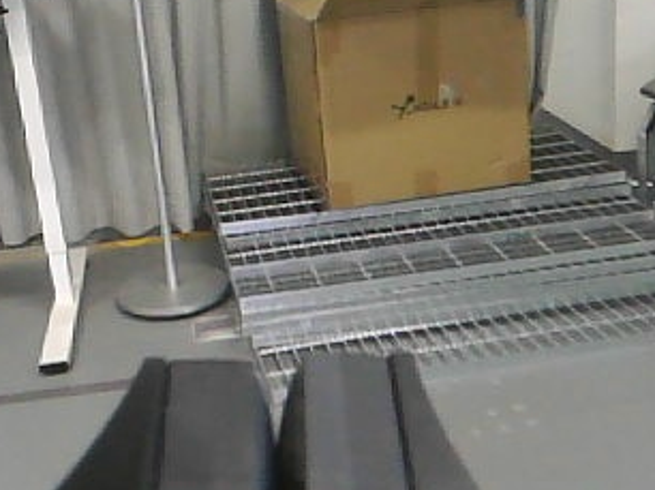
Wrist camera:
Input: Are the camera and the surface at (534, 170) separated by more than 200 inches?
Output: no
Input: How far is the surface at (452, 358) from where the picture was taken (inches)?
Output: That's 86.8 inches.
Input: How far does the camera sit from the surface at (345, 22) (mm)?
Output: 2272 millimetres or so.
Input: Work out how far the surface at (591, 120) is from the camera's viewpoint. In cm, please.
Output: It's 306.7 centimetres away.
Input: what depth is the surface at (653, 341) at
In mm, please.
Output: Depth: 2223 millimetres.
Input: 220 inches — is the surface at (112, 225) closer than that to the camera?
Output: yes
